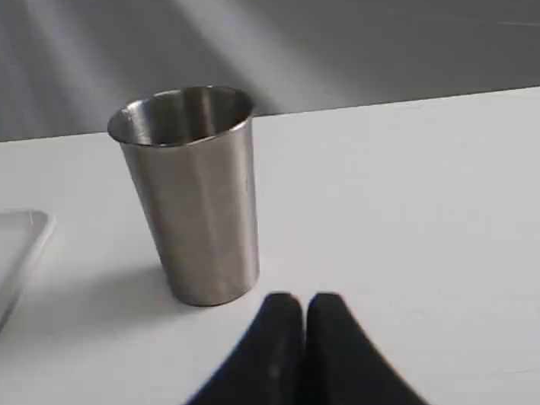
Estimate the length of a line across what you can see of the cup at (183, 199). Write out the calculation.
Real span ≈ 13.9 cm
Endpoints: (179, 89), (187, 304)
Span in the image = √((187 − 179)² + (304 − 89)²) = 215 px
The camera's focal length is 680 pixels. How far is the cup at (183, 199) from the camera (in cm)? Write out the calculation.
Depth = focal length × real span / span in the image = 680 × 13.9 / 215 = 44.0 cm
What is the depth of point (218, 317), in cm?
42.7
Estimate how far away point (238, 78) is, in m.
1.018
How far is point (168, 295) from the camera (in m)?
0.451
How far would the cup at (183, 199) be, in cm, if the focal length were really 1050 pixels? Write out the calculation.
Depth = focal length × real span / span in the image = 1050 × 13.9 / 215 = 67.9 cm
